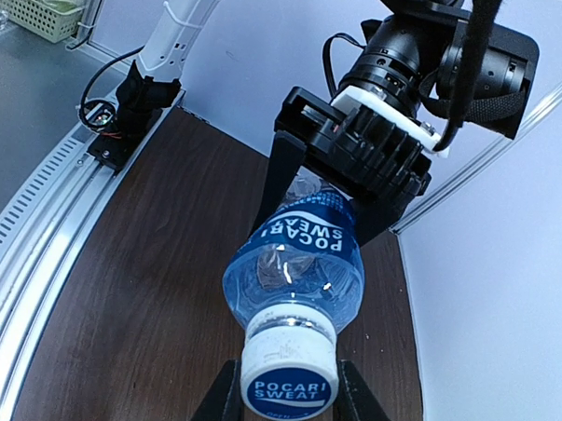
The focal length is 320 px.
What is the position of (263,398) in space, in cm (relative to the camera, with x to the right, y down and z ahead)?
(-0.5, 5.4, 8.0)

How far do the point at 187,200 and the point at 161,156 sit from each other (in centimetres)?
10.4

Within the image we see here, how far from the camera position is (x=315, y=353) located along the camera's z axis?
0.267 feet

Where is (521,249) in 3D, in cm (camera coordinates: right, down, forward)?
(52.3, 8.5, 54.8)

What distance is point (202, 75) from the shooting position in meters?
0.654

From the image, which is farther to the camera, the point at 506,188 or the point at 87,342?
the point at 506,188

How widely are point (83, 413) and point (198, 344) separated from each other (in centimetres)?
18.1

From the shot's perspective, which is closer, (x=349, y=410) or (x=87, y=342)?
(x=349, y=410)

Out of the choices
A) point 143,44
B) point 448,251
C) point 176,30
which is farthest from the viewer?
point 448,251

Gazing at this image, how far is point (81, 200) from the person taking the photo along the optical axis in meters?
0.399

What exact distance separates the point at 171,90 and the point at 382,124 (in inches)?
15.45

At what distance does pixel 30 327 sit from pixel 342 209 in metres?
0.366

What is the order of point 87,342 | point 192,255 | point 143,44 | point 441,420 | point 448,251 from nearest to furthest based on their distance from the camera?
point 87,342 < point 192,255 < point 441,420 < point 143,44 < point 448,251

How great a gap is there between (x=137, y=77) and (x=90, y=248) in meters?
0.255

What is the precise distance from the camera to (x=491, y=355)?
1.637ft

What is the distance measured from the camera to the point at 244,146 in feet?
2.328

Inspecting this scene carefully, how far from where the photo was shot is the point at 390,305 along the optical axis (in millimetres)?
685

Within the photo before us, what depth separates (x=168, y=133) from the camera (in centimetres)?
58.8

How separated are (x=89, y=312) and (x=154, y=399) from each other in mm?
132

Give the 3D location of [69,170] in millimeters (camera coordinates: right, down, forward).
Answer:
(-326, -60, 410)

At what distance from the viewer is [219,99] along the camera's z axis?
2.268ft

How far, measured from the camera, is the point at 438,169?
785 mm

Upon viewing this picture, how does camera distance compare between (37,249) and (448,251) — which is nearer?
(37,249)
